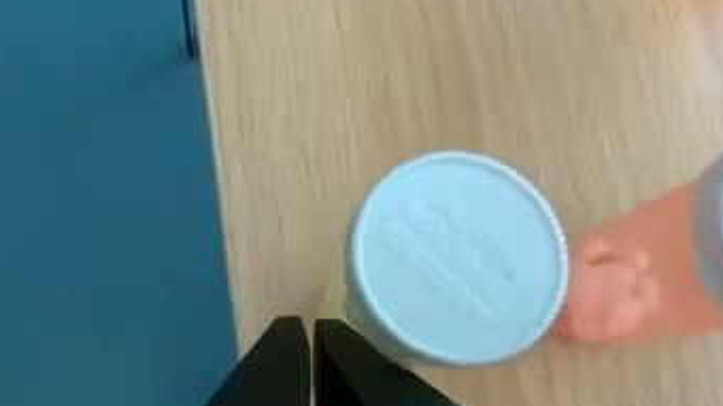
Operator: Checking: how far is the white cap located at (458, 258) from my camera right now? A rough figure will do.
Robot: 9 cm.
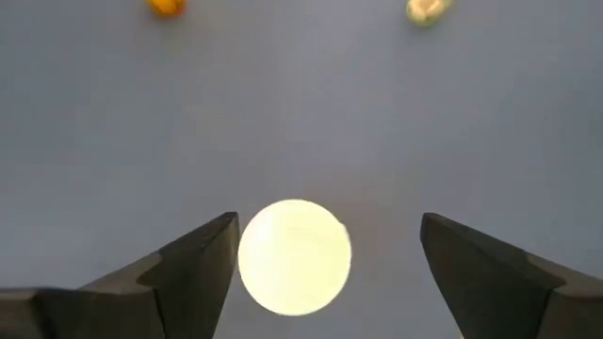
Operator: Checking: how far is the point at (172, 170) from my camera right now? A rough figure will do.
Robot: 18 cm.
